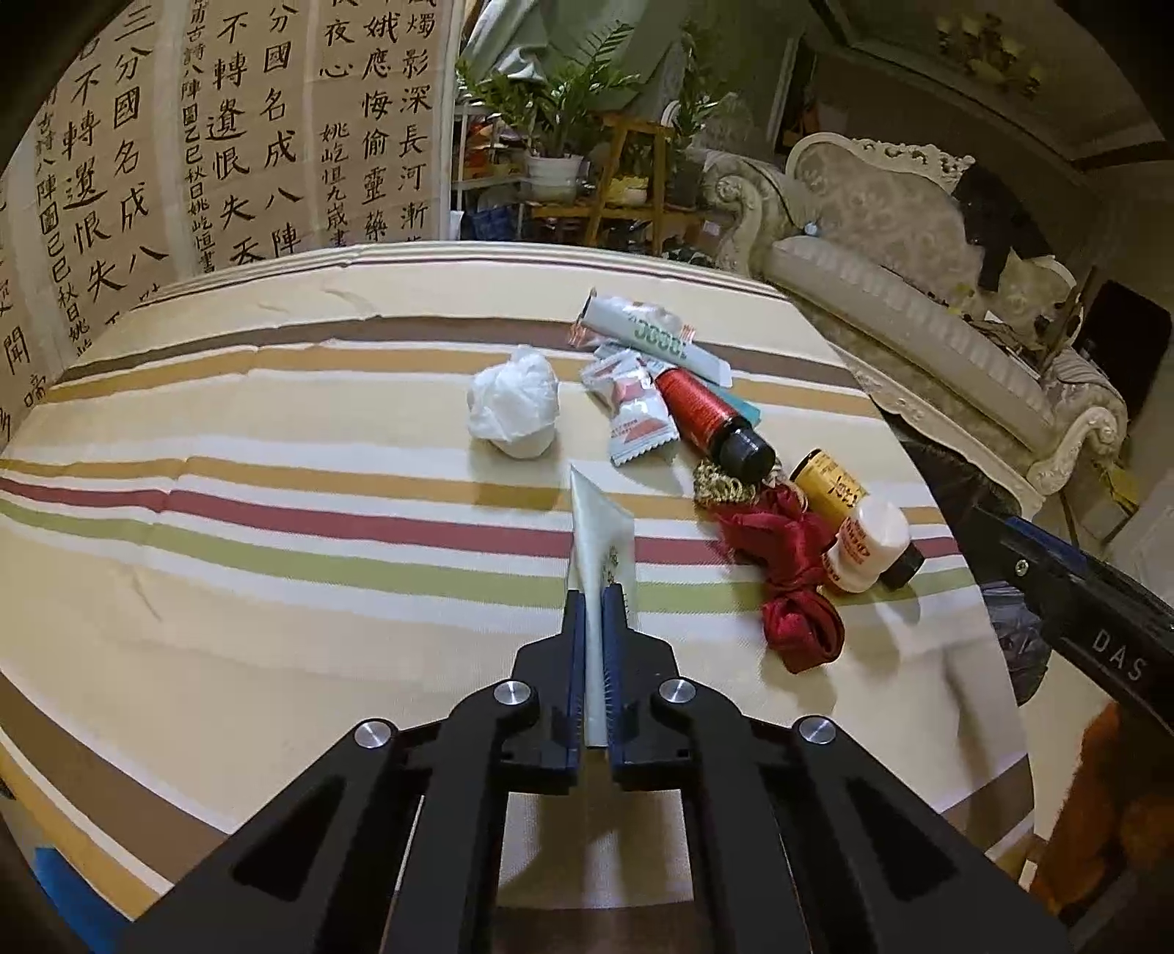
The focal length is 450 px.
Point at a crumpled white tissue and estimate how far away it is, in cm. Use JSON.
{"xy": [513, 404], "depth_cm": 16.5}
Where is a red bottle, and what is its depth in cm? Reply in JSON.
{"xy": [708, 414], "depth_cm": 18.5}
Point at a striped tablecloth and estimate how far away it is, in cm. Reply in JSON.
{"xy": [257, 514], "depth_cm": 14.5}
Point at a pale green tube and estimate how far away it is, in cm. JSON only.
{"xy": [599, 529], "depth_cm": 13.3}
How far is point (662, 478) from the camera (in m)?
0.19
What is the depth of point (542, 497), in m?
0.17
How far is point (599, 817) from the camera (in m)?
0.10
